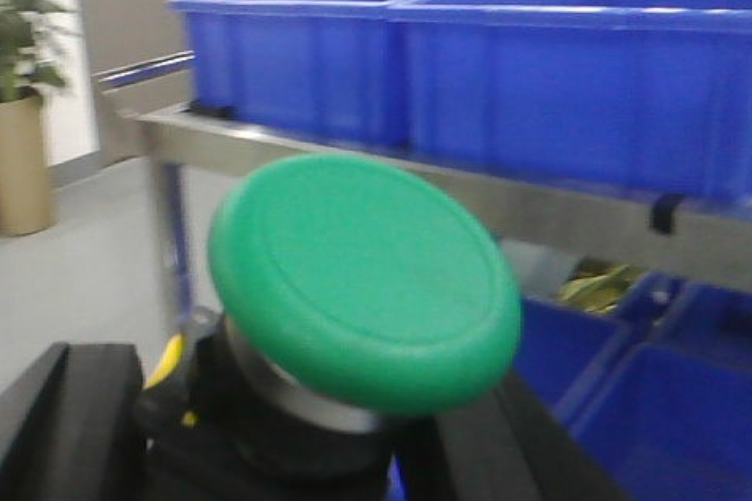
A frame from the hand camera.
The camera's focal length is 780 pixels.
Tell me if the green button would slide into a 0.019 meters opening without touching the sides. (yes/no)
No.
